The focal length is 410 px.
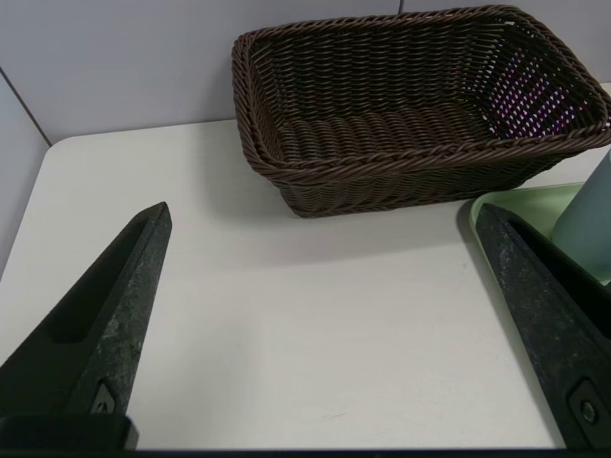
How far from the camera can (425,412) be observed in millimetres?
289

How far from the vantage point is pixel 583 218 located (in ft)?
1.033

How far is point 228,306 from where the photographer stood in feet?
1.105

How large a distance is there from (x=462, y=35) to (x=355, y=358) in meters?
0.340

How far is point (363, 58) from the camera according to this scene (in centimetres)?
42.5

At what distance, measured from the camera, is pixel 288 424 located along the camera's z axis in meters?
0.284

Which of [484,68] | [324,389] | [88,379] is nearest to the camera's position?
[88,379]

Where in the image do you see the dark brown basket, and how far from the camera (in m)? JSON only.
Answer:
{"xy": [424, 159], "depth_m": 0.298}

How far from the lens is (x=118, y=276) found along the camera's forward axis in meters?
0.085

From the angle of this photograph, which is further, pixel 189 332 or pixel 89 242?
pixel 89 242

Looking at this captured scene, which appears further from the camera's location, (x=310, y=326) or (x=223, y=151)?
(x=223, y=151)

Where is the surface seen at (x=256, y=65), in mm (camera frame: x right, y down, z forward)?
(-49, -161, 398)

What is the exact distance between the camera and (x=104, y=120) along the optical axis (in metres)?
0.457

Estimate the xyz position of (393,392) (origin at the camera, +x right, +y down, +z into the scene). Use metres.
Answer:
(0.062, 0.117, 0.297)

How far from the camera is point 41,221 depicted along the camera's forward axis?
0.391 meters

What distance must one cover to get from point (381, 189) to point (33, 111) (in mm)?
386

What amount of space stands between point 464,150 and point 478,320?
5.26 inches

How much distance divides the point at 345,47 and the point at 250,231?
0.686 feet
